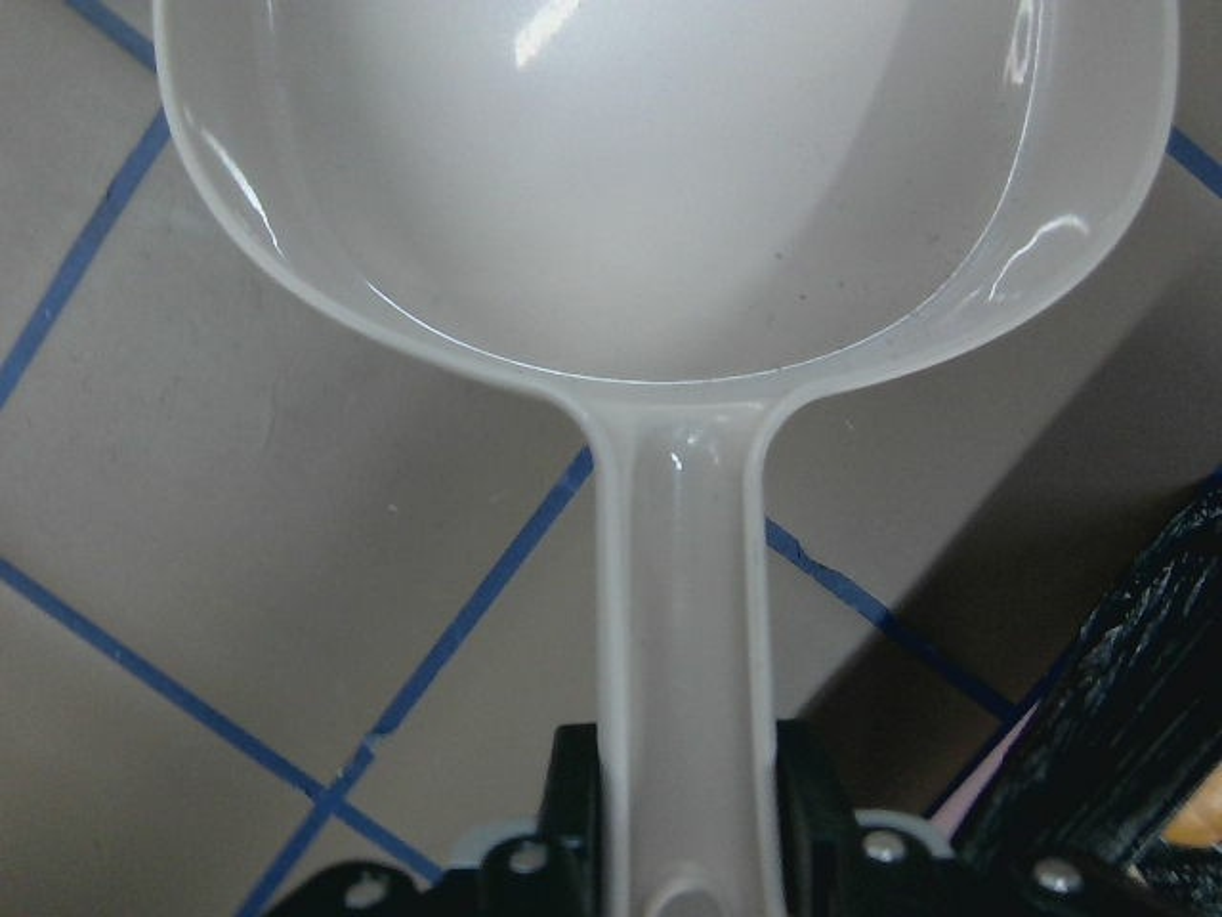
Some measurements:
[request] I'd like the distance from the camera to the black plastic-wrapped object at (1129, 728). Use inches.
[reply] I'd say 13.6 in.
